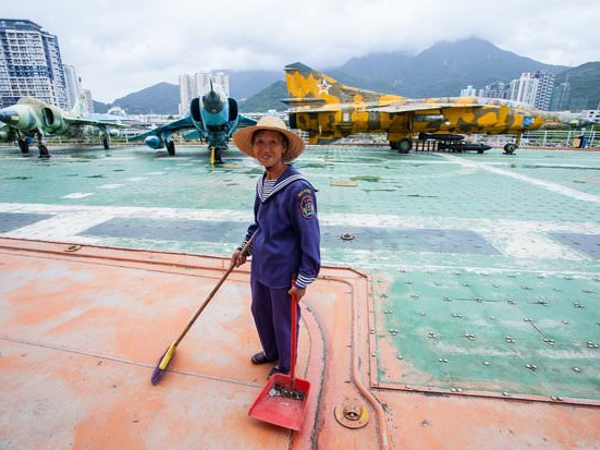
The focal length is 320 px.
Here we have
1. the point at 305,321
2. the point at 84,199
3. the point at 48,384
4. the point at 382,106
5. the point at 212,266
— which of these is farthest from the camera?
the point at 382,106

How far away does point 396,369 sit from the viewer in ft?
7.40

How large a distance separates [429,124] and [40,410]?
1893 cm

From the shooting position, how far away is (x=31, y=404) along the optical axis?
187 centimetres

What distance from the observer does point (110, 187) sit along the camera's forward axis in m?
8.53

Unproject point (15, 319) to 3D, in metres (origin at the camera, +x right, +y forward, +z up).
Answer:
(-2.44, 2.65, -0.81)

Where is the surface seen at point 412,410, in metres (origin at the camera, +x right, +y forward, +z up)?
(0.67, 1.92, -1.11)

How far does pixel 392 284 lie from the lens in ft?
11.5

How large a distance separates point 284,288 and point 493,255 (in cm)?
351

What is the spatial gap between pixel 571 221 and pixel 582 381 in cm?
477

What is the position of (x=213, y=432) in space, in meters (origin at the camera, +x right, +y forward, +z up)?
(-0.48, 1.75, -1.15)

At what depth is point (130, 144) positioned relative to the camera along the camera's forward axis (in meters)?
27.9

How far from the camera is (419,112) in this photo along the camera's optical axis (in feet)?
56.9

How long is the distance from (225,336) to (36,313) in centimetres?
176

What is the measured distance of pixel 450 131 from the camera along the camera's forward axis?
17708 millimetres

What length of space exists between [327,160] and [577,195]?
9152 mm

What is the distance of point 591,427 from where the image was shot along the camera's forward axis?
6.03 feet

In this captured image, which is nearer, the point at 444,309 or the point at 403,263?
the point at 444,309

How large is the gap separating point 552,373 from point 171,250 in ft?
13.7

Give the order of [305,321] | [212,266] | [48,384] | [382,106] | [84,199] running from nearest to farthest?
[48,384], [305,321], [212,266], [84,199], [382,106]

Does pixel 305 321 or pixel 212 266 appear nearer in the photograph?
pixel 305 321

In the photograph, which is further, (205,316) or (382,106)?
(382,106)

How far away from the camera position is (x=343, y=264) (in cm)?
402
